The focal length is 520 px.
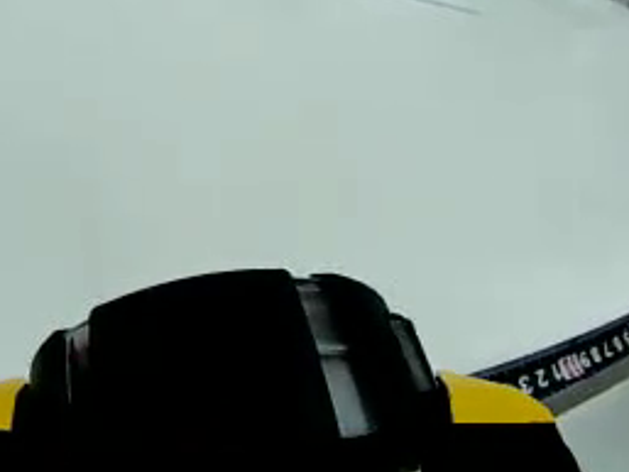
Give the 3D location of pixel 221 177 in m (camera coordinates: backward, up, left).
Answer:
(-0.221, 0.025, 0.040)

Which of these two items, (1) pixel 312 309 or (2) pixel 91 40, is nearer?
(1) pixel 312 309

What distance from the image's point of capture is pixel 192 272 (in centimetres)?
18.6

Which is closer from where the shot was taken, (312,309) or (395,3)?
(312,309)

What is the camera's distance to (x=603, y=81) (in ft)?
1.659

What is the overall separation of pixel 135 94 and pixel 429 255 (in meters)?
0.160

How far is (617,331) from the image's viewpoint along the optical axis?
8.65 inches

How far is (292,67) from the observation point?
29.7cm

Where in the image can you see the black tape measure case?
(223,397)

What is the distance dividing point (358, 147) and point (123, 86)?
0.124m

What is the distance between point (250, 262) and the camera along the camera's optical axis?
0.198 metres

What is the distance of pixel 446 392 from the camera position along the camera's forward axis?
0.102 meters

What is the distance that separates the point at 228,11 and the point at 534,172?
0.230 metres

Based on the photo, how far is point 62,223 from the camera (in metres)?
0.177

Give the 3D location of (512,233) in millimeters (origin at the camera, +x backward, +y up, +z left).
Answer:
(-266, -2, -107)

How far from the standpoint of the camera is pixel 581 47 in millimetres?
564

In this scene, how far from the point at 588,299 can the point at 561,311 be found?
2.8 cm
